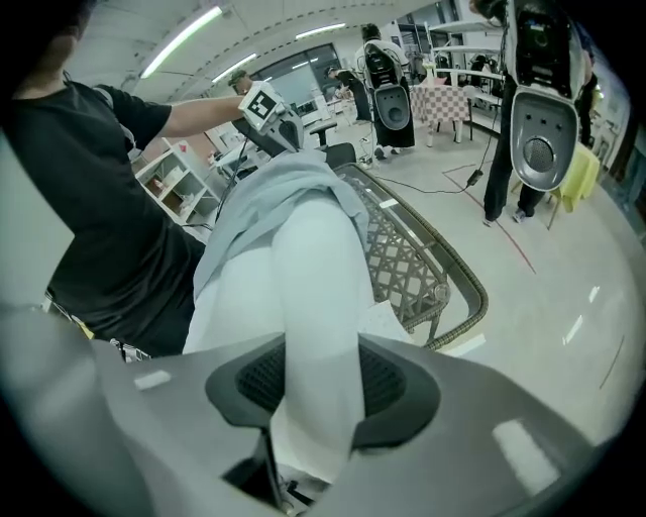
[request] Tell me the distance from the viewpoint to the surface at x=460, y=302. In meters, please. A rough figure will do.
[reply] Its depth is about 0.20 meters.
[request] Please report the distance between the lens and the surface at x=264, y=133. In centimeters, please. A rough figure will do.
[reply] Looks like 31 centimeters.
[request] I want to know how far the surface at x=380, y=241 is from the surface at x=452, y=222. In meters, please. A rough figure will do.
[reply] Estimated: 1.08 meters.
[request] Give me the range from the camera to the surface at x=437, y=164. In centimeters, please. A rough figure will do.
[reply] It's roughly 129 centimeters from the lens.
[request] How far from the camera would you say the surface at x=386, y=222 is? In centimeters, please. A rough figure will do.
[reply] 35 centimeters from the camera.
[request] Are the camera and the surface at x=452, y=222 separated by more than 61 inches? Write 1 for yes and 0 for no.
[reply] 0
